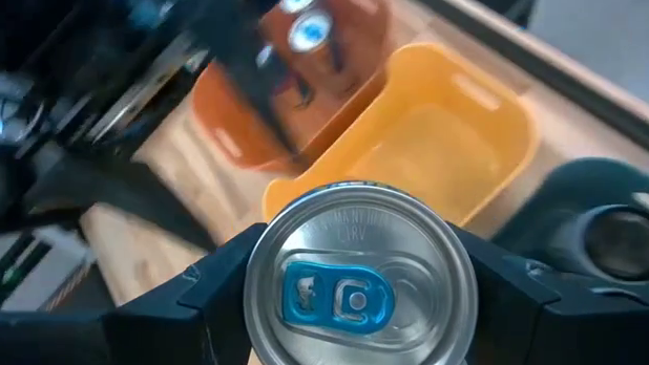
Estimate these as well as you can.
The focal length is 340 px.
Distance of the surface at (x=538, y=70) from the lens? Report lengths in cm. No need to be exact. Just the number. Answer: 42
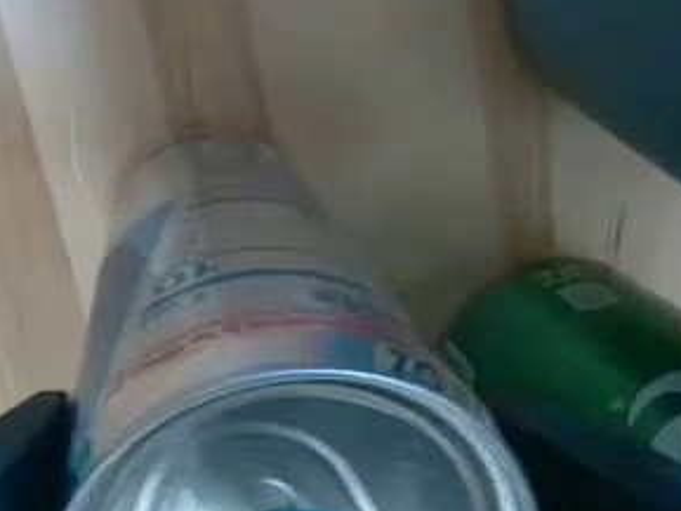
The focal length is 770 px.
Distance of the surface at (x=48, y=184) from the lens? Report lengths in cm. No need to be exact. Just the number. Answer: 19
